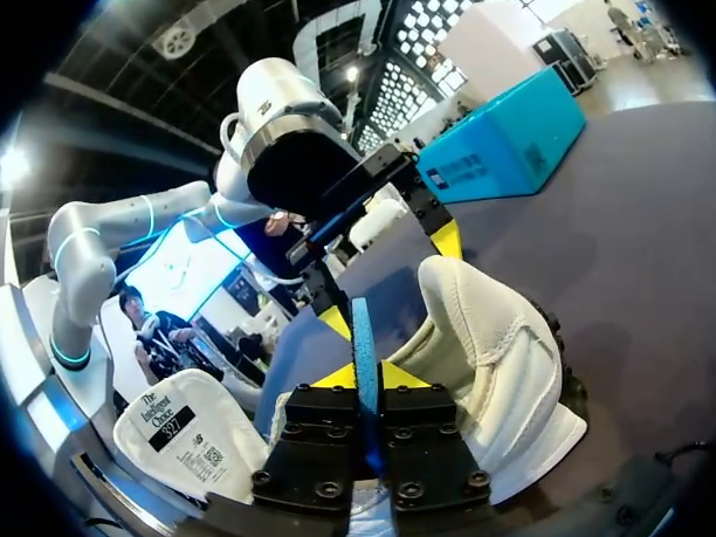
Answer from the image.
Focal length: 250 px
The front-to-back separation from the spot at (180, 252) back to the spot at (364, 138) is 5.8 metres.
Subtracting the depth of the spot at (201, 208) from that of the spot at (501, 88) gives 3.1 metres.
From where the picture was taken, the spot at (486, 214) is about 0.4 metres away.
In camera coordinates, the spot at (477, 89) has a depth of 4.2 metres.
In this image, the depth of the spot at (575, 344) is roughly 0.1 metres.
